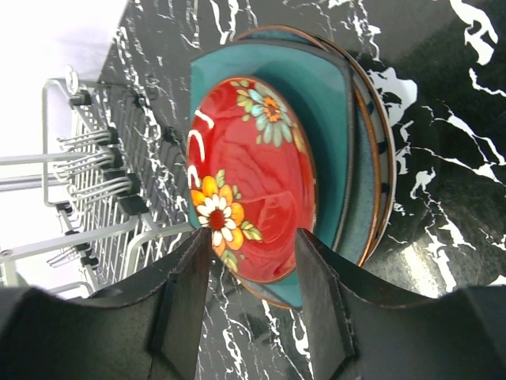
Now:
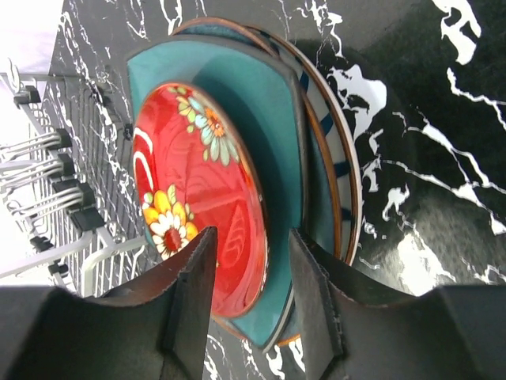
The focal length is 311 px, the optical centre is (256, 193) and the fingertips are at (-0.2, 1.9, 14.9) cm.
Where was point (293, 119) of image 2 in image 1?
[344, 102]
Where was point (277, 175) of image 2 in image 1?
[326, 150]
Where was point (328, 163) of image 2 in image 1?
[372, 136]
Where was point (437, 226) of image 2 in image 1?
[460, 202]
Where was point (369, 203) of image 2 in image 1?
[399, 185]
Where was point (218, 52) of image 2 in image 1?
[279, 52]
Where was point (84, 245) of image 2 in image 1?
[129, 227]
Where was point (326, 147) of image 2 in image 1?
[370, 123]
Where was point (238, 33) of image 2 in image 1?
[298, 36]
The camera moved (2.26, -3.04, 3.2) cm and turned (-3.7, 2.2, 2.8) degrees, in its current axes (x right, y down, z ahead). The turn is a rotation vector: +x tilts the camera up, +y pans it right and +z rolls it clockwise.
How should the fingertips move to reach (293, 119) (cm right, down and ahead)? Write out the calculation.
In image 1: (344, 102)
Lens distortion: small
With the camera's turn undone = (344, 102) rotated by (3.7, -2.2, -2.8) degrees = (328, 77)
Disparity in y = 77 − 119 = -42 px
Pixels from centre = 77 − 193 = -116 px
Depth = (focal length × move down − pixels from centre × move ahead) / disparity = (311 × (-3.04) − (-116) × 3.2) / (-42) = (-945.44 − (-371.2)) / (-42) = -574.24 / (-42) = 13.7 cm
Right of the camera = (x − centre x) × depth / focal length = (293 − 256) × 13.7 / 311 = 1.6 cm
Down from the camera = (y − centre y) × depth / focal length = (119 − 193) × 13.7 / 311 = -3.3 cm
From the fingertips = (right, down, depth) − fingertips = (1.6, -3.3, 13.7) − (-0.2, 1.9, 14.9) = (1.8, -5.2, -1.2) cm
Would the fingertips close on that exact spot? no
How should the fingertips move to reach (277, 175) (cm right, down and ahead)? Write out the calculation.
In image 1: (326, 150)
Lens distortion: small
With the camera's turn undone = (326, 150) rotated by (3.7, -2.2, -2.8) degrees = (312, 127)
Disparity in y = 127 − 175 = -48 px
Pixels from centre = 127 − 193 = -66 px
Depth = (focal length × move down − pixels from centre × move ahead) / disparity = (311 × (-3.04) − (-66) × 3.2) / (-48) = (-945.44 − (-211.2)) / (-48) = -734.24 / (-48) = 15.3 cm
Right of the camera = (x − centre x) × depth / focal length = (277 − 256) × 15.3 / 311 = 1.0 cm
Down from the camera = (y − centre y) × depth / focal length = (175 − 193) × 15.3 / 311 = -0.9 cm
From the fingertips = (right, down, depth) − fingertips = (1.0, -0.9, 15.3) − (-0.2, 1.9, 14.9) = (1.2, -2.8, 0.4) cm
Would the fingertips close on that exact spot? no
